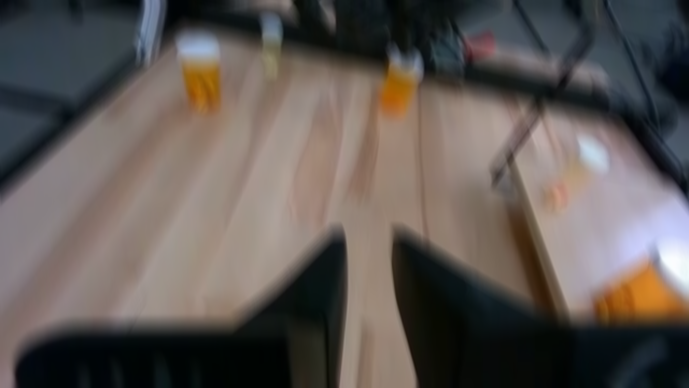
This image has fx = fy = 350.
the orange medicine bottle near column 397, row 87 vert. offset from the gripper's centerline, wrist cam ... up: 2.1cm
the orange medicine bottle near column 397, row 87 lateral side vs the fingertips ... right
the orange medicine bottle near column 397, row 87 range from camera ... 45.6cm
